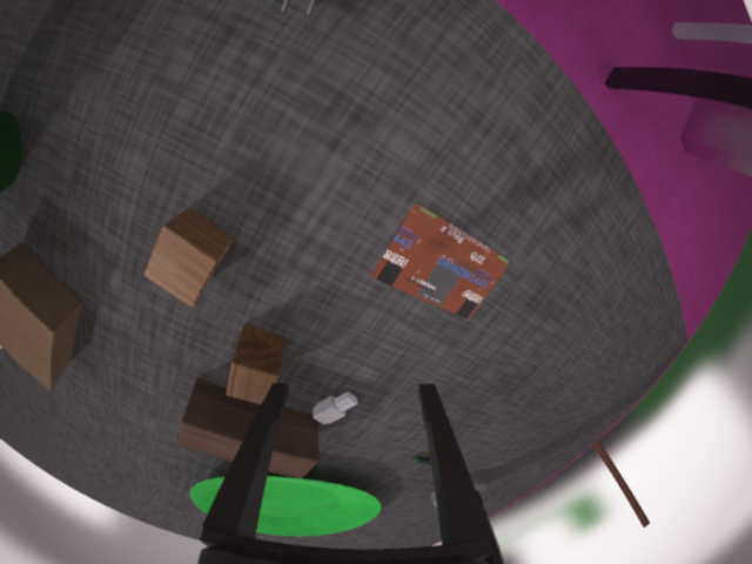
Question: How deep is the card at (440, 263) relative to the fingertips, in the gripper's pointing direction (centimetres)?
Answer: Roughly 7.4 cm

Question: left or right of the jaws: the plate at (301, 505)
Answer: Left

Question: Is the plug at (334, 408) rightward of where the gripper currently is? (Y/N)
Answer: N

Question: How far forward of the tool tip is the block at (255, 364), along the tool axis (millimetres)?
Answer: Roughly 25 mm

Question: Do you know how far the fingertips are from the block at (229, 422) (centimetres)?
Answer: Roughly 12.5 cm

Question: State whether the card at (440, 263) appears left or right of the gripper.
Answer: Right

